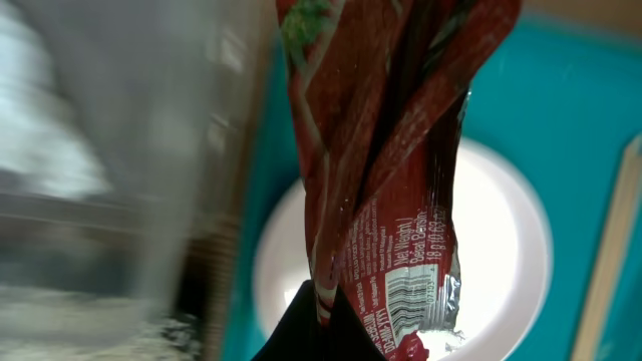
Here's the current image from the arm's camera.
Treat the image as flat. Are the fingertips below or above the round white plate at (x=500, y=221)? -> Below
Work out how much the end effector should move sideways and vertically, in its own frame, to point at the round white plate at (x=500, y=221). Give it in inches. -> Right 4.3 inches / down 1.5 inches
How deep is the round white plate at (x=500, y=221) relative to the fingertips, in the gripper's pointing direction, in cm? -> 9.9 centimetres
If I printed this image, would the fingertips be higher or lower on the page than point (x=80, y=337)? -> Higher
